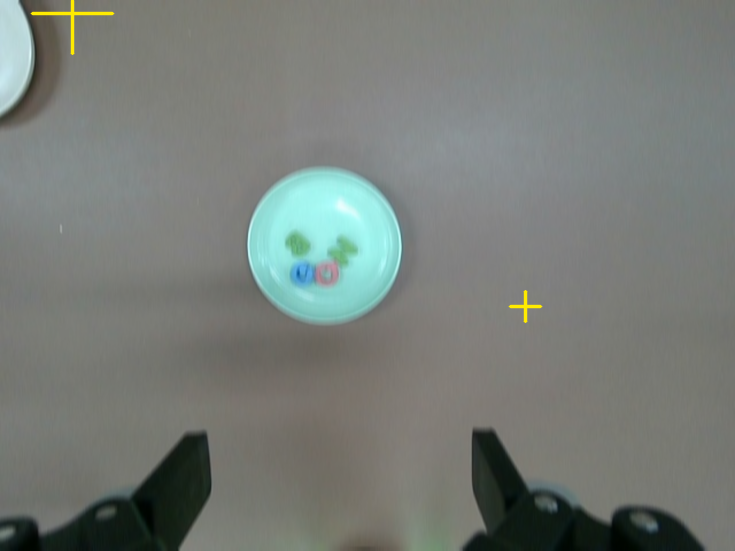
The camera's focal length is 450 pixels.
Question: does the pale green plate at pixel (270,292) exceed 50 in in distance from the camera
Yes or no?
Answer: No

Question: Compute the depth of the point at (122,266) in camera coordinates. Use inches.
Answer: 23.9

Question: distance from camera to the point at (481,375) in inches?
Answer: 24.4

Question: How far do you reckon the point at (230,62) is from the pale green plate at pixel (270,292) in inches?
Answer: 11.7

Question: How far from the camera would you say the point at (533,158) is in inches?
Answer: 22.4

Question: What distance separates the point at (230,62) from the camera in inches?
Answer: 22.1

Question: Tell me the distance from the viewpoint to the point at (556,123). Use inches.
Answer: 22.1

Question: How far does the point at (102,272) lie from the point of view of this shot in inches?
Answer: 24.0

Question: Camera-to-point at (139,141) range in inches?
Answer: 22.8

